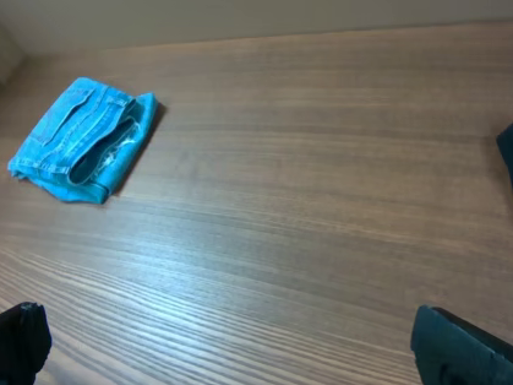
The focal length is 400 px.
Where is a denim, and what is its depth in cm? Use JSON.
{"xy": [77, 152], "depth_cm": 63.9}
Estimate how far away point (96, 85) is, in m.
0.751
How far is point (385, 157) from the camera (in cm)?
52.2
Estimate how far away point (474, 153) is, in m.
0.483
